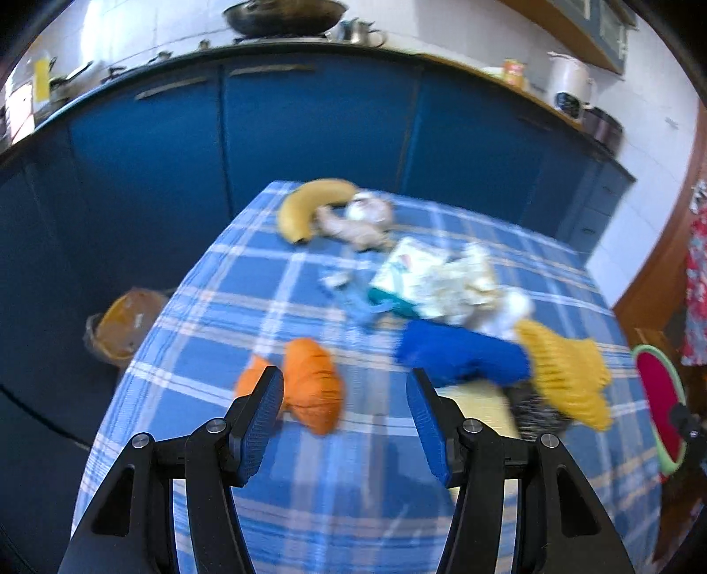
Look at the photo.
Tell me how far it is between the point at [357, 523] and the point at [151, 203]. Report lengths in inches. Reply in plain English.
The estimated distance from the point at [151, 203] to the point at [357, 523] is 25.6 in.
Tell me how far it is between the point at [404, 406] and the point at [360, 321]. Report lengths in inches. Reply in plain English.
The estimated distance from the point at [360, 321] to the point at [404, 406] is 2.9 in.
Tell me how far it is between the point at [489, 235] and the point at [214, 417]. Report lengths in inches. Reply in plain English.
The estimated distance from the point at [214, 417] to the point at [489, 235] is 15.0 in.
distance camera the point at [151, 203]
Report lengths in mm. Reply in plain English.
The point at [151, 203] sits 458 mm from the camera.
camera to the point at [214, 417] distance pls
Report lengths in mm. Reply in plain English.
Seen from the camera, the point at [214, 417] lies at a depth of 149 mm.
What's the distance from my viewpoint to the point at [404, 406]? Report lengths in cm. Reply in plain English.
Looking through the camera, the point at [404, 406] is about 17.0 cm away.
